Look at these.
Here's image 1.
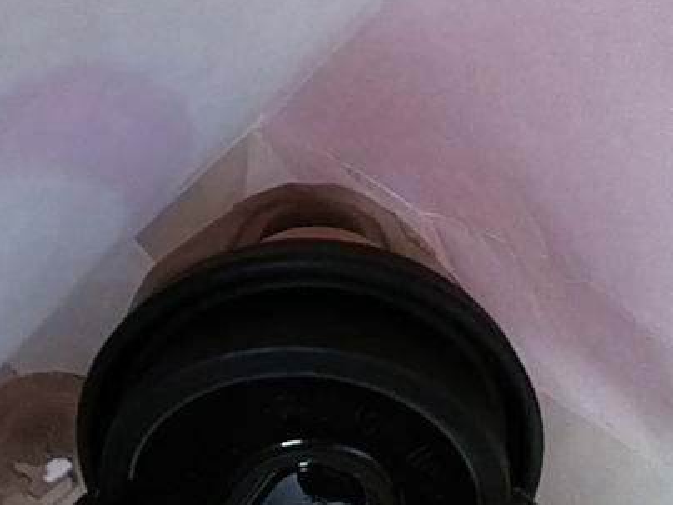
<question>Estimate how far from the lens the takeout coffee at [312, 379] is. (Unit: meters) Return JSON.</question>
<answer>{"estimate_m": 0.079}</answer>
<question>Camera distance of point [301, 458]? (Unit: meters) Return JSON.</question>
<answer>{"estimate_m": 0.081}</answer>
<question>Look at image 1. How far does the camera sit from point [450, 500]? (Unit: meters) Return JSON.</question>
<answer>{"estimate_m": 0.083}</answer>
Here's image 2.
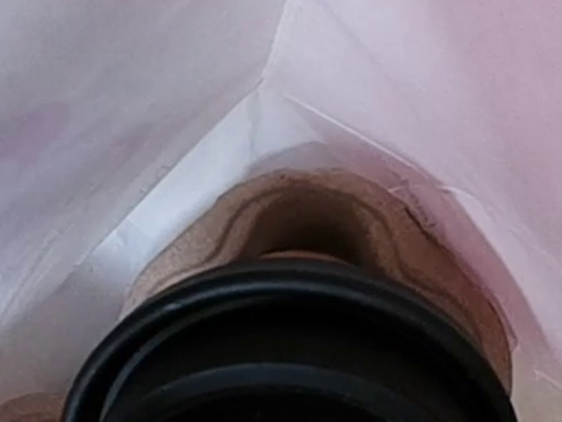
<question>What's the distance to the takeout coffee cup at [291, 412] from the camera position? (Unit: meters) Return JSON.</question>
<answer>{"estimate_m": 0.081}</answer>
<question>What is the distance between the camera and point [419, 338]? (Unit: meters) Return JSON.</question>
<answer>{"estimate_m": 0.091}</answer>
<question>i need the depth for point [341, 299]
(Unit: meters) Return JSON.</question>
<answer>{"estimate_m": 0.091}</answer>
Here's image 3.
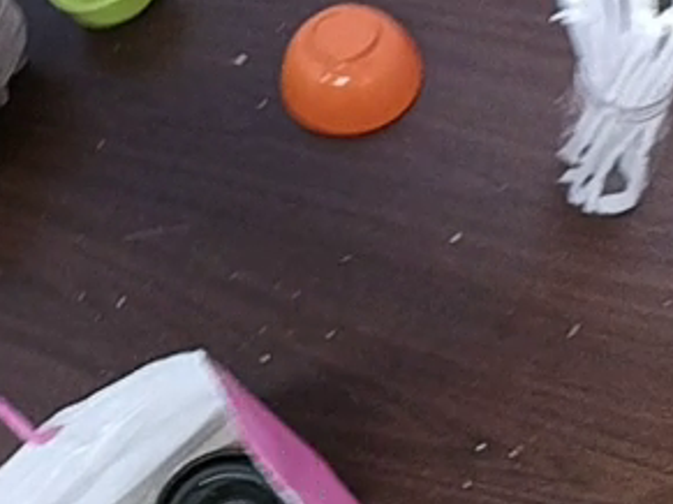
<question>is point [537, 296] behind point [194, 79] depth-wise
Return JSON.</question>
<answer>{"estimate": false}</answer>
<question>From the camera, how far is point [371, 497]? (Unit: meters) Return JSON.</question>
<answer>{"estimate_m": 0.491}</answer>
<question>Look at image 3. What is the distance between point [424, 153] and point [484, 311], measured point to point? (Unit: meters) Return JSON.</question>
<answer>{"estimate_m": 0.136}</answer>
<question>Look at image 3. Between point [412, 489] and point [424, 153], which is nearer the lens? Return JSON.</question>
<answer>{"estimate": "point [412, 489]"}</answer>
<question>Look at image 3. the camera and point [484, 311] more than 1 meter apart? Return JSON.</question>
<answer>{"estimate": false}</answer>
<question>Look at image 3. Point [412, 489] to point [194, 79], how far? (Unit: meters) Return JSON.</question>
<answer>{"estimate_m": 0.390}</answer>
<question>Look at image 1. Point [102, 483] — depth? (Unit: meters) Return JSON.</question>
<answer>{"estimate_m": 0.082}</answer>
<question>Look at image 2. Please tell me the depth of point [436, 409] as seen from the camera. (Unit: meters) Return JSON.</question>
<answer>{"estimate_m": 0.081}</answer>
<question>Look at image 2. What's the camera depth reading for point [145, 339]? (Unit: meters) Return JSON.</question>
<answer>{"estimate_m": 0.092}</answer>
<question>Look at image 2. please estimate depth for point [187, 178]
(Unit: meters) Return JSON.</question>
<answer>{"estimate_m": 0.210}</answer>
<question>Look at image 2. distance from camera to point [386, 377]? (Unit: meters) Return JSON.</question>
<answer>{"estimate_m": 0.082}</answer>
